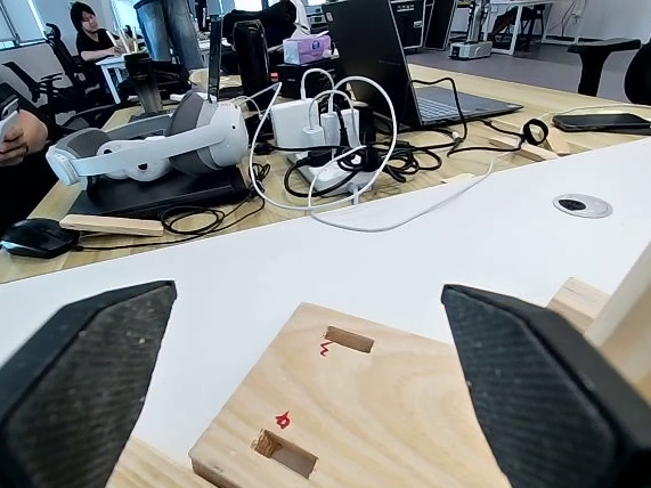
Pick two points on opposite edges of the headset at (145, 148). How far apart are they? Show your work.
Real size ≈ 27.9 cm
Opposite edges: (57, 176), (243, 119)
Size in the image = √((243 − 57)² + (176 − 119)²) = 195 px
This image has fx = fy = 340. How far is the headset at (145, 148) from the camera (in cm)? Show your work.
Distance from the camera = focal length × real size / size in the image = 340 × 27.9 / 195 = 48.6 cm
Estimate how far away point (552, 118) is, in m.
0.684
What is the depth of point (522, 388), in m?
0.064
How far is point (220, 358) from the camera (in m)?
0.282
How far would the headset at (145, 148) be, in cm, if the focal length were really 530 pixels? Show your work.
Distance from the camera = focal length × real size / size in the image = 530 × 27.9 / 195 = 75.8 cm
